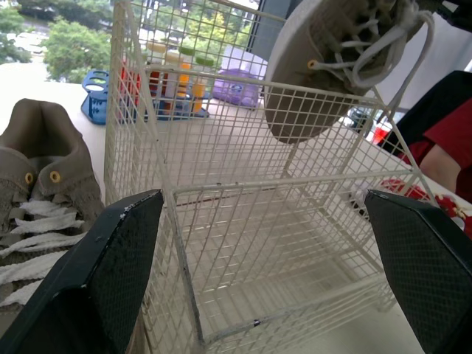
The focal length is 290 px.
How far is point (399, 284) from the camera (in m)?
0.08
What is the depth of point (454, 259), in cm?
6.0
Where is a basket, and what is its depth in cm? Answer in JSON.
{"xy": [268, 262], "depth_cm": 29.8}
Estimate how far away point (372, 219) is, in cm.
10.0
